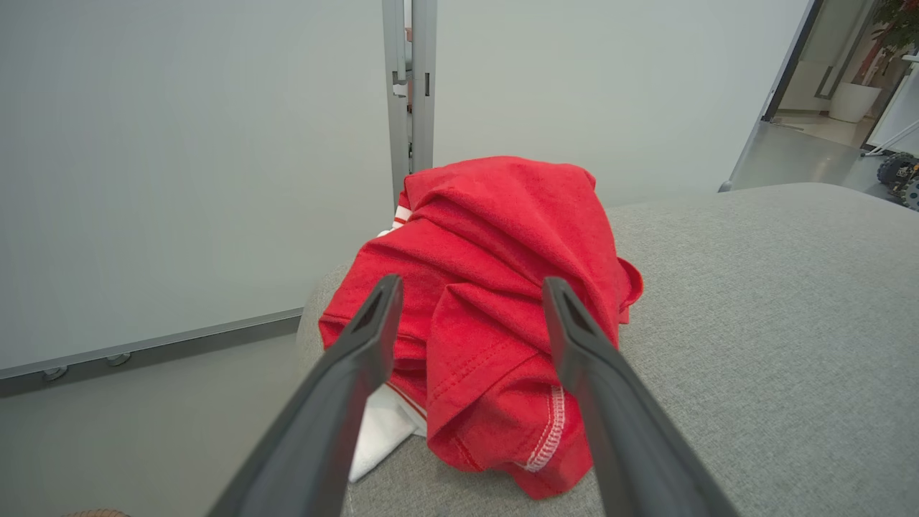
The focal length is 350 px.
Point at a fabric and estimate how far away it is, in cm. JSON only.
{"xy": [495, 317], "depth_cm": 18.4}
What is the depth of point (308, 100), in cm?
52.2
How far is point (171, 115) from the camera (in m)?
0.465
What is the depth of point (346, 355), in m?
0.079
